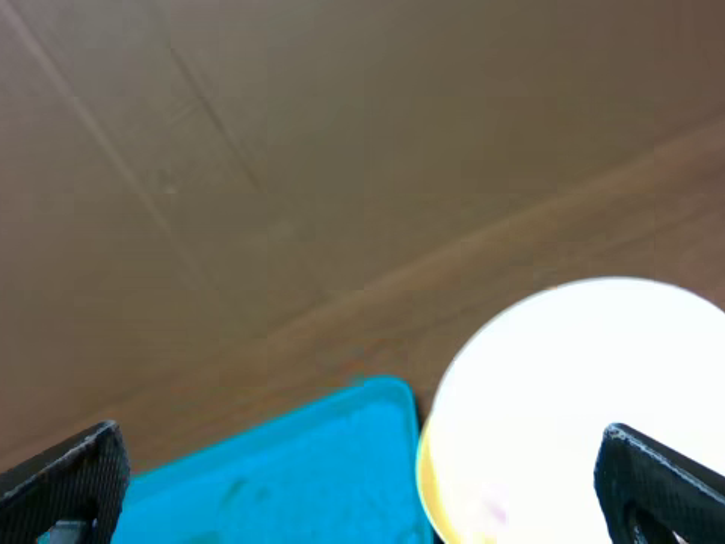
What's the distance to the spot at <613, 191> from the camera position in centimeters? Around 52.2 cm.
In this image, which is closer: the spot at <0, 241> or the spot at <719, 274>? The spot at <719, 274>.
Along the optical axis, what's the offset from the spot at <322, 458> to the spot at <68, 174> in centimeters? Around 20.9 cm.
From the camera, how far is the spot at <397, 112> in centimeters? Around 56.5 cm.
